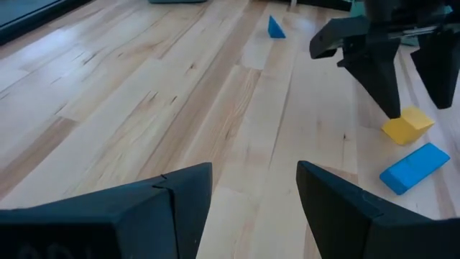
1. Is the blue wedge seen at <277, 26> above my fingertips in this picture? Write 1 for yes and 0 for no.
1.
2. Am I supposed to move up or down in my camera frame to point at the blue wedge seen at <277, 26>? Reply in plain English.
Shift up, then it points at the blue wedge seen at <277, 26>.
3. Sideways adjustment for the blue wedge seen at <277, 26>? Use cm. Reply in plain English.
Something like 6.9 centimeters right.
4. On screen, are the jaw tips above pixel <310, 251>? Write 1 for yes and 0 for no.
1.
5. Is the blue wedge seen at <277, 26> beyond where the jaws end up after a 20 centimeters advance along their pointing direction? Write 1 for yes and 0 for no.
1
